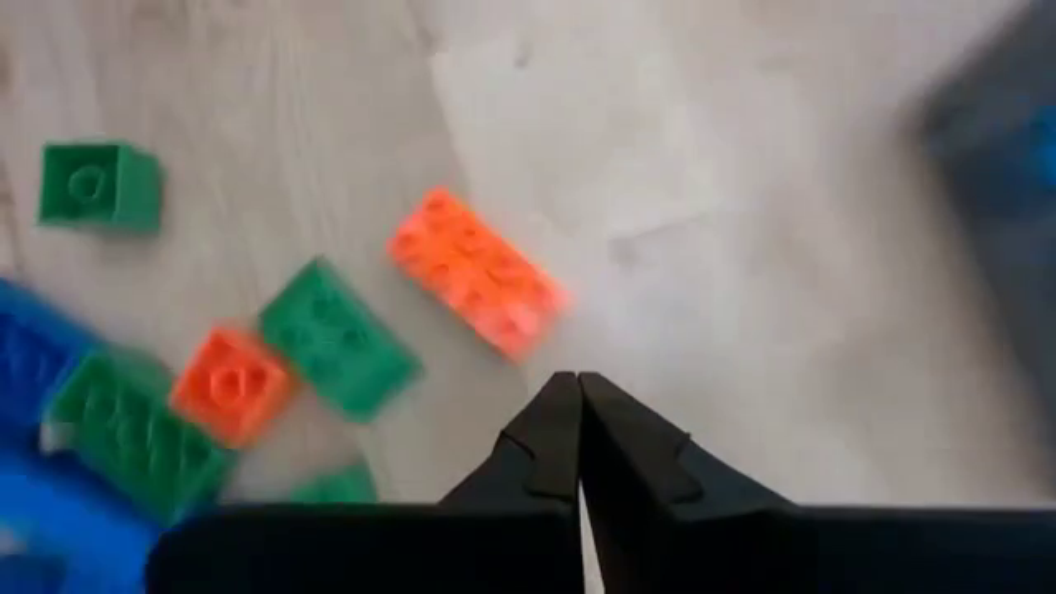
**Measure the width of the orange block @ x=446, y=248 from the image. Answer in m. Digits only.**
0.031

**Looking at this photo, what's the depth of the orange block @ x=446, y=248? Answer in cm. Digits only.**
19.7

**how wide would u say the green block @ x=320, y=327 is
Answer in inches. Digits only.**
1.3

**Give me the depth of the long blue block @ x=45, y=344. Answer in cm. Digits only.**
20.1

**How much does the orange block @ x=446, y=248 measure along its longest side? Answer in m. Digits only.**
0.065

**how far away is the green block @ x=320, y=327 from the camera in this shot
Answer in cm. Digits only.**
19.6

